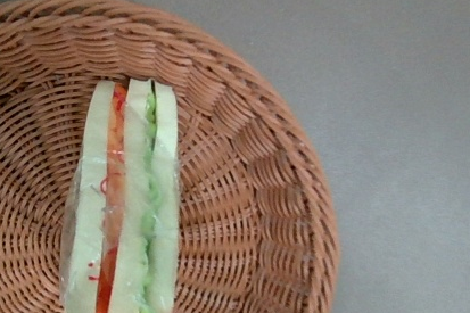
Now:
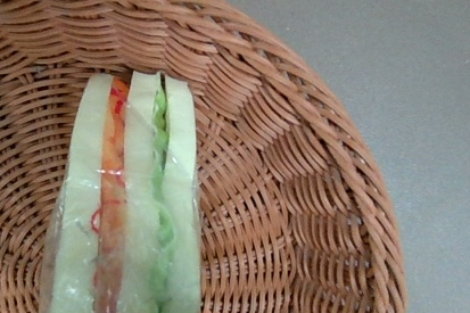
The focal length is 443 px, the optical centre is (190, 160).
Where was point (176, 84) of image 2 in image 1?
[163, 88]
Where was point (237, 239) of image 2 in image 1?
[213, 209]
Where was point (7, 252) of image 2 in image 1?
[33, 221]
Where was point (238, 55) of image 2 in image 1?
[207, 66]
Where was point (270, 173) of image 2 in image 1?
[238, 157]
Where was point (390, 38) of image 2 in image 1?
[332, 50]
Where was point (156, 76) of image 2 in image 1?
[148, 82]
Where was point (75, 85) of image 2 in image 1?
[86, 90]
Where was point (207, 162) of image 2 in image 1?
[189, 148]
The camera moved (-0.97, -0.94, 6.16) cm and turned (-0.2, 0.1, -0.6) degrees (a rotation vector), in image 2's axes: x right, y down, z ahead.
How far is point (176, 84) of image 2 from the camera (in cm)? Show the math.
Same point in image 1: (163, 88)
Lens distortion: small
Corrected for the turn = (163, 88) rotated by (0.2, -0.1, 0.6) degrees = (163, 86)
Disparity in x = 163 - 176 = -13 px
Pixels from centre = 163 - 190 = -27 px
Depth = (focal length * move right - pixels from centre * move ahead) / disparity = (443 * (-0.97) - (-27) * 6.16) / (-13) = (-429.71 - (-166.32)) / (-13) = -263.39 / (-13) = 20.3 cm
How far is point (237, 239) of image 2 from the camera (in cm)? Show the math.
Same point in image 1: (213, 209)
Lens distortion: small
Corrected for the turn = (213, 209) rotated by (0.2, -0.1, 0.6) degrees = (212, 208)
Disparity in y = 208 - 239 = -31 px
Pixels from centre = 208 - 160 = 48 px
Depth = (focal length * move down - pixels from centre * move ahead) / disparity = (443 * (-0.94) - 48 * 6.16) / (-31) = (-416.42 - 295.68) / (-31) = -712.1 / (-31) = 23.0 cm
